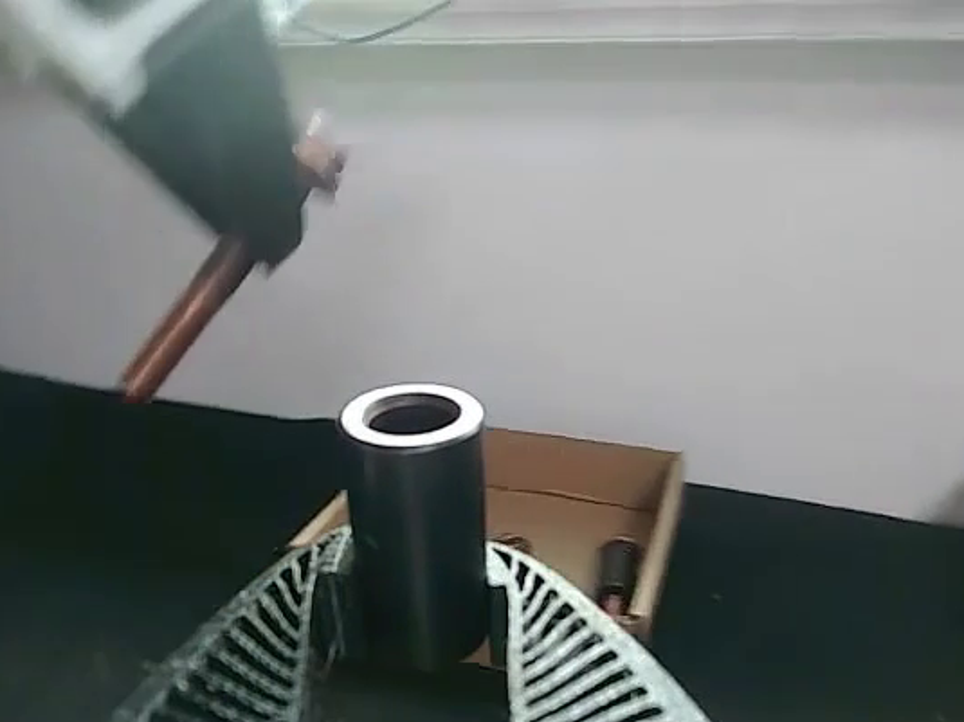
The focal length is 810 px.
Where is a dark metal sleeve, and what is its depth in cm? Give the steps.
Location: (417, 490)
Opposite edges: (410, 385), (419, 666)
Apparent span = √((419 - 410)² + (666 - 385)²) = 281 px
Actual span ≈ 4.2 cm
Distance from the camera = focal length × actual span / apparent span = 810 × 4.2 / 281 = 12.1 cm
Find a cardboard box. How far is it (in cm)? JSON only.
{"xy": [568, 494], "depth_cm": 48.6}
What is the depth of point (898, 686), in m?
0.334
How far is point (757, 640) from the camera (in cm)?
36.5
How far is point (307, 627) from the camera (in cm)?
10.7
